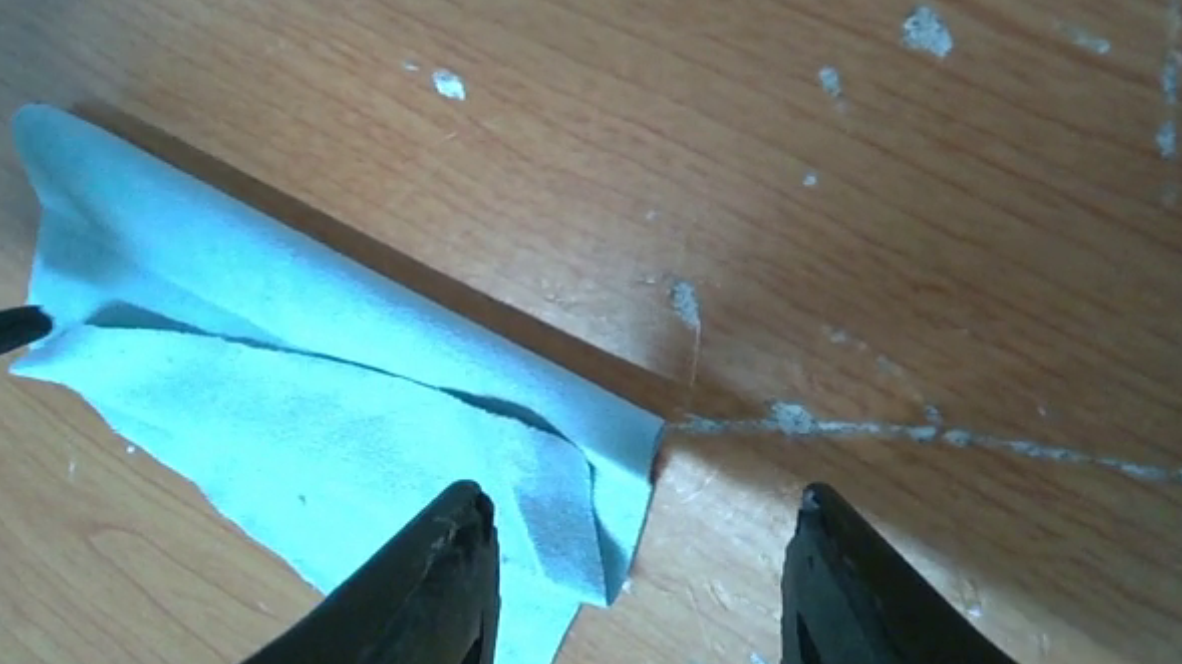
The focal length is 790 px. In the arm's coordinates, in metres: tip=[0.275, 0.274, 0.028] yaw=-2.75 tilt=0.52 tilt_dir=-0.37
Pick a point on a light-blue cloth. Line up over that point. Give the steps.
Light-blue cloth: pixel (320, 398)
Spot straight below the gripper: (693, 454)
Gap right in the image ≈ -0.066 m
Gap up in the image ≈ 0.001 m
Image right, in the arm's axes = (cos(yaw), sin(yaw)) = (cos(-2.75), sin(-2.75)) = (-0.924, -0.382)
Image up, in the arm's axes = (-sin(yaw), cos(yaw)) = (0.382, -0.924)
Move = gap right × image right + gap up × image up = -0.066 × (-0.924, -0.382) + 0.001 × (0.382, -0.924) = (0.061, 0.024) m
New position = tip + move = (0.275, 0.274) + (0.061, 0.024) = (0.336, 0.298) m
Length of the move = √(0.061² + 0.024²) = 0.066 m
Lined up already (within 0.02 m)? 0.066 ≥ 0.02, so no
